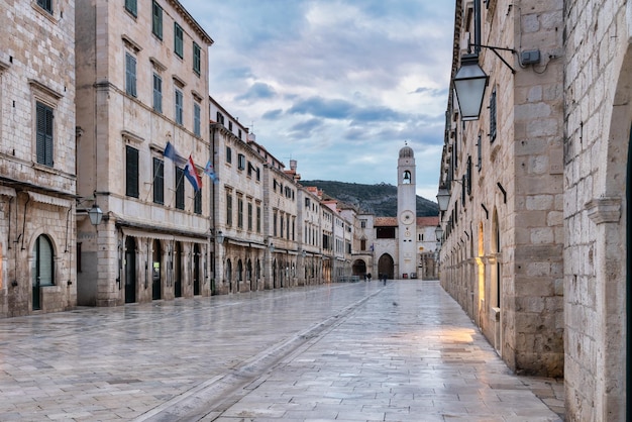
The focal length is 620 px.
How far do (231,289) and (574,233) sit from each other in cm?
3515

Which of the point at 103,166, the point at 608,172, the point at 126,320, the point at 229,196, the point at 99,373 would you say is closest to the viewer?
the point at 608,172

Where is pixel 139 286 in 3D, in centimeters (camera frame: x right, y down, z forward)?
(-755, 322, 2669)

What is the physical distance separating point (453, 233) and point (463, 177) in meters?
8.51

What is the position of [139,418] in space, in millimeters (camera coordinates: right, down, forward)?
(-1833, 2158, 6480)

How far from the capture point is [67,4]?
72.1 feet

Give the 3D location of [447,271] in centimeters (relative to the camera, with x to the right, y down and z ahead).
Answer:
(849, 387, 4016)

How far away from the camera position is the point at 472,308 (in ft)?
58.7

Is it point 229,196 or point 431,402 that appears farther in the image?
point 229,196

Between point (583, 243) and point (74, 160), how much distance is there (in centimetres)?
2012

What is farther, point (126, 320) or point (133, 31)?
point (133, 31)

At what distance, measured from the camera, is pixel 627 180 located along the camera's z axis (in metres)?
4.61

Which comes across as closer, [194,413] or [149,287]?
[194,413]

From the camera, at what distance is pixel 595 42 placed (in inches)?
200

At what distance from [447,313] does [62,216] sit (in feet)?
45.2

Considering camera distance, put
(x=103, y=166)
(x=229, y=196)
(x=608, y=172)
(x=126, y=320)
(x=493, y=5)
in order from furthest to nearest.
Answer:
(x=229, y=196)
(x=103, y=166)
(x=126, y=320)
(x=493, y=5)
(x=608, y=172)

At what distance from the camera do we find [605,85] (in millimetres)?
4762

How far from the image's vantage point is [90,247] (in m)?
24.2

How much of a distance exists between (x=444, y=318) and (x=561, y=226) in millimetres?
10893

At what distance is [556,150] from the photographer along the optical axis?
877 cm

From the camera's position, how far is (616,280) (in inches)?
186

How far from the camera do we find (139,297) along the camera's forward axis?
26625 mm

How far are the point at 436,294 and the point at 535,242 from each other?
30.3 m
